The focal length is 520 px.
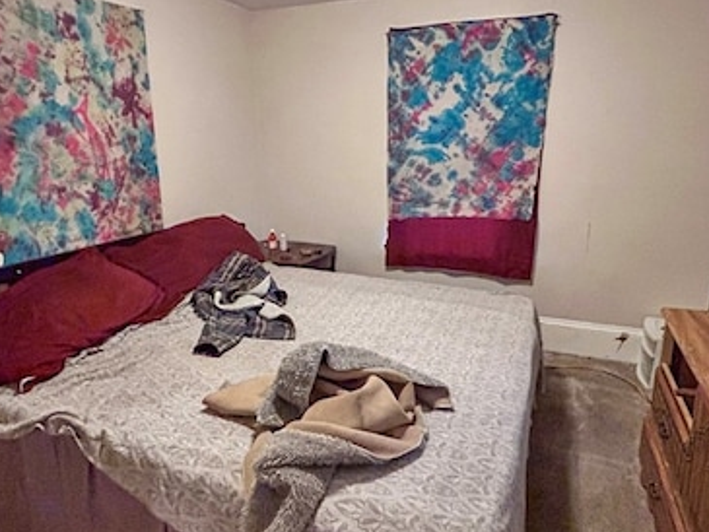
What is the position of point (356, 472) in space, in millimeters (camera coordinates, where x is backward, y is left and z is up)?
(-1279, -3, -506)

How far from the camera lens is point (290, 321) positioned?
2235 mm

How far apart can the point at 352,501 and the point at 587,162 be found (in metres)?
2.57

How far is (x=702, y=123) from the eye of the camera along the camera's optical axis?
9.17ft

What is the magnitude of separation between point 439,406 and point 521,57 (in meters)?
2.27

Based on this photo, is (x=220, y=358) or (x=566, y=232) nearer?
(x=220, y=358)

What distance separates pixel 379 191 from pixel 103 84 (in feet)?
5.87

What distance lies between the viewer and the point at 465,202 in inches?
130

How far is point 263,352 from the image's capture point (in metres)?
2.02

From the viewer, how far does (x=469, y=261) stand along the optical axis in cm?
339

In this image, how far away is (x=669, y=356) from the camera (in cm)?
201

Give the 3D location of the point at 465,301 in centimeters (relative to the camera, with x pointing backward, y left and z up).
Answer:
(-254, -54, -17)

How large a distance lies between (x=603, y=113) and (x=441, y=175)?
3.16 feet

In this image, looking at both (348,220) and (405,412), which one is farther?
(348,220)

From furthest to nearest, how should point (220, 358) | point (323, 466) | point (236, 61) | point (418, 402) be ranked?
point (236, 61)
point (220, 358)
point (418, 402)
point (323, 466)

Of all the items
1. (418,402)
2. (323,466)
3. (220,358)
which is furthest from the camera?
(220,358)

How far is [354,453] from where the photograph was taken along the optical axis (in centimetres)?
126

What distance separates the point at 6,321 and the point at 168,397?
0.68m

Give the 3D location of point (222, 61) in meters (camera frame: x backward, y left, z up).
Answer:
(-3.37, 0.87, 1.35)

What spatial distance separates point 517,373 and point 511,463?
52 cm

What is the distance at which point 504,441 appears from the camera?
142 cm

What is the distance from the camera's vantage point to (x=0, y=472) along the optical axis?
5.34 feet
